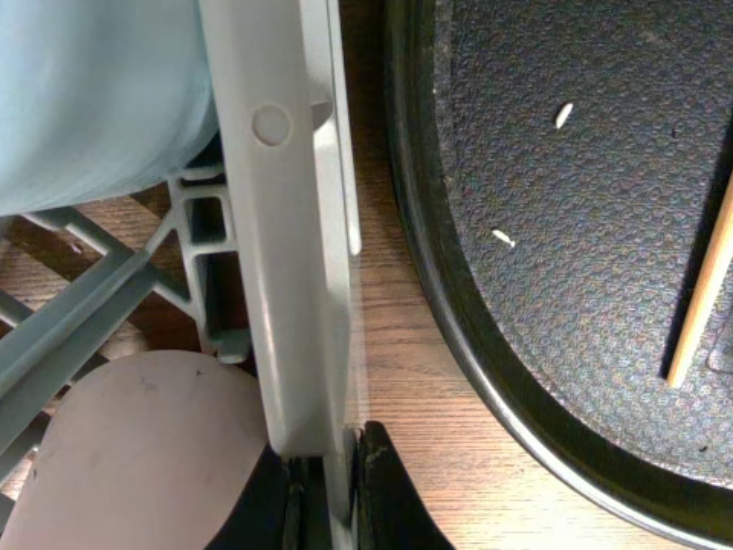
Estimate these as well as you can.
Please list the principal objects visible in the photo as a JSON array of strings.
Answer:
["grey rack", "light blue rounded vessel", "pinkish-white rounded vessel", "round black tray", "thin wooden stick", "small white grain-like pieces", "black gripper fingers"]
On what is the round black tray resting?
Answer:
A wood-grain surface
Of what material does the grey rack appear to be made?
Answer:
The grey rack appears to be made of plastic.
Please estimate how far the light blue cup at (16, 107) lies from the grey dishwasher rack at (266, 229).
Answer:
It's about 0.028 m.
need distance the spot at pixel (466, 497) to the pink-white cup at (138, 460)
Answer:
Around 0.131 m, point to point.
